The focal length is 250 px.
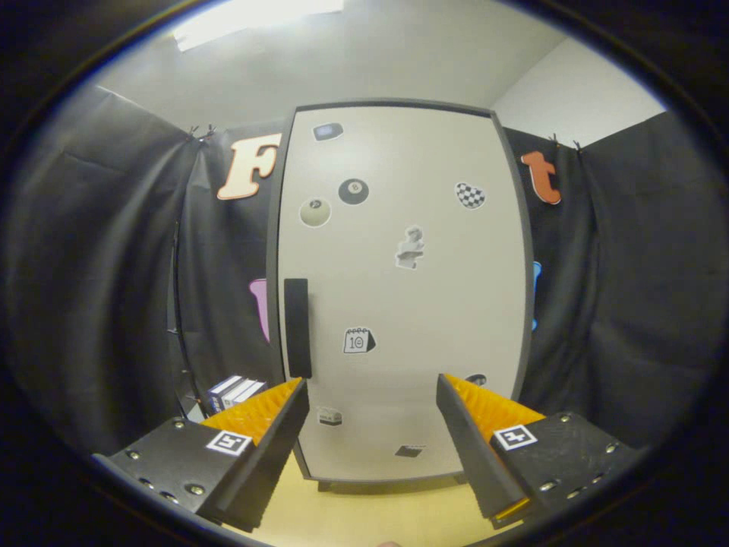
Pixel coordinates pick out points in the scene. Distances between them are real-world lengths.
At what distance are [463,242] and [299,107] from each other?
0.34 metres

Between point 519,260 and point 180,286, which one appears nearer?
point 519,260

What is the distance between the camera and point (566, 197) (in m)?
0.67

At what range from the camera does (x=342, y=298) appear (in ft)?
0.89

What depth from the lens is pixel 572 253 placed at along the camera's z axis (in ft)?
2.14

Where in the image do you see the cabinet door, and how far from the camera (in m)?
(406, 289), 0.269 m

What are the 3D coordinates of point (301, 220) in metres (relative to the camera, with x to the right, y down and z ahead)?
(-0.074, -0.071, 0.279)

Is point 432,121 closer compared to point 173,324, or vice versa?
point 432,121

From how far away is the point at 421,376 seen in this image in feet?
0.86

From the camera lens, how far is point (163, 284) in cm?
71.4

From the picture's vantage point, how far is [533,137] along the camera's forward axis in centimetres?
68.5

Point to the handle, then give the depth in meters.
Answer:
[297,327], 0.255 meters

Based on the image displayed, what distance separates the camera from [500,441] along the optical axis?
0.06 meters

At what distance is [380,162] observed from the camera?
0.28 metres

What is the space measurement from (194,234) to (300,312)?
0.80 metres

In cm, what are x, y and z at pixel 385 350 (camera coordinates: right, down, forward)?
(2.3, 9.9, 26.5)

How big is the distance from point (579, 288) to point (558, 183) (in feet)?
1.51

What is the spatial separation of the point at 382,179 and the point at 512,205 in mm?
172

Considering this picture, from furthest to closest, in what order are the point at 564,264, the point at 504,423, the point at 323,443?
the point at 564,264, the point at 323,443, the point at 504,423

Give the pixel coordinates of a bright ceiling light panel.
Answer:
(254, 19)
